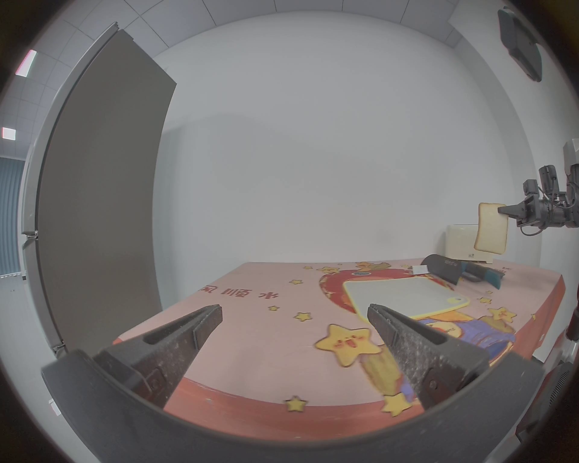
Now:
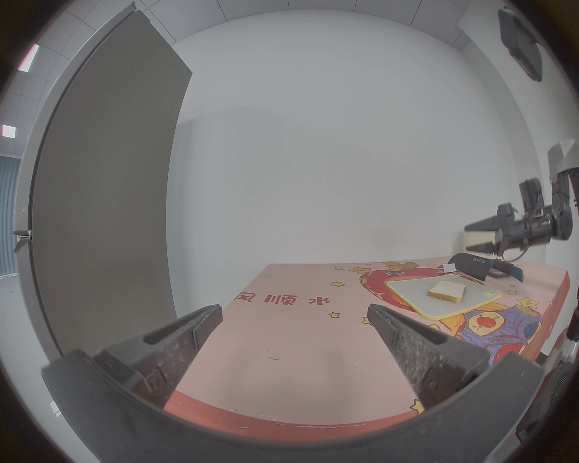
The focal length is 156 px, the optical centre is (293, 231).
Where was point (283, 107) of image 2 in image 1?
[260, 112]
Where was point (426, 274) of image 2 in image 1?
[393, 275]
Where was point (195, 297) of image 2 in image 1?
[180, 291]
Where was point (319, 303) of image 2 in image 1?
[267, 297]
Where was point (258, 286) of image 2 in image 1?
[224, 281]
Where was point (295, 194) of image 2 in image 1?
[269, 196]
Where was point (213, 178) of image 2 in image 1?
[196, 182]
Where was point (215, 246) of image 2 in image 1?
[198, 245]
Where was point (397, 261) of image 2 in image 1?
[371, 262]
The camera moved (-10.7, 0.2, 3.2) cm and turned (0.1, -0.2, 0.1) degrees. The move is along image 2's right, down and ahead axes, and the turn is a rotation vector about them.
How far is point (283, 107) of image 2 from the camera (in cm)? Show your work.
Match in image 1: (260, 112)
Lens distortion: too large to triangulate
Depth by eye ≈ 59.1 cm
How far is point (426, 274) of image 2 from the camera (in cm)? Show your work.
Match in image 1: (393, 275)
Lens distortion: too large to triangulate
Depth by eye ≈ 40.2 cm
